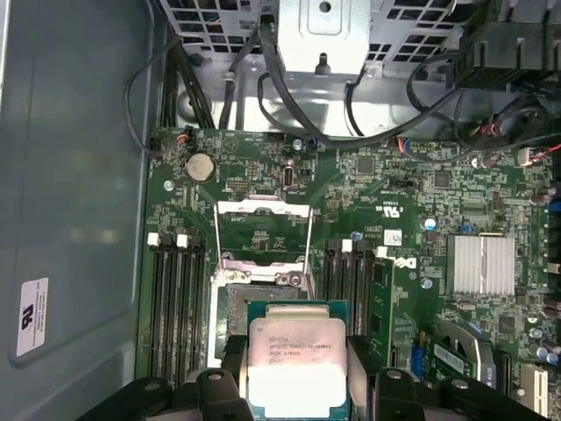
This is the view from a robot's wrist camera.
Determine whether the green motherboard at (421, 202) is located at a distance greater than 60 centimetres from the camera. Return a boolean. false
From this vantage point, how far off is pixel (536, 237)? 25.7 centimetres
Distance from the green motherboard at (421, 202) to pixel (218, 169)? 15.3 centimetres
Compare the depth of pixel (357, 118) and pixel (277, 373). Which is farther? pixel (357, 118)
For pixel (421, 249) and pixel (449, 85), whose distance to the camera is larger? pixel (421, 249)
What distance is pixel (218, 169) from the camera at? 26.0 centimetres
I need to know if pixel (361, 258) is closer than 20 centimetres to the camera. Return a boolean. false
